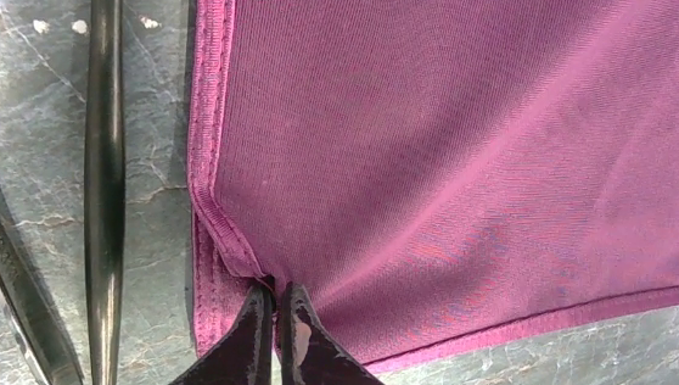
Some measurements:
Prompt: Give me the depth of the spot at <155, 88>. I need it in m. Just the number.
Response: 0.114

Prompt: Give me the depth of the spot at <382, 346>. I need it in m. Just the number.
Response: 0.183

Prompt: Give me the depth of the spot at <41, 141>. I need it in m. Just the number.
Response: 0.109

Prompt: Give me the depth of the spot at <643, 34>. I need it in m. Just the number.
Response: 0.162

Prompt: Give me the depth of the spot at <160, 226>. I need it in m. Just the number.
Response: 0.131

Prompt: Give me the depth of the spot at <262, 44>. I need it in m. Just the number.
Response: 0.118

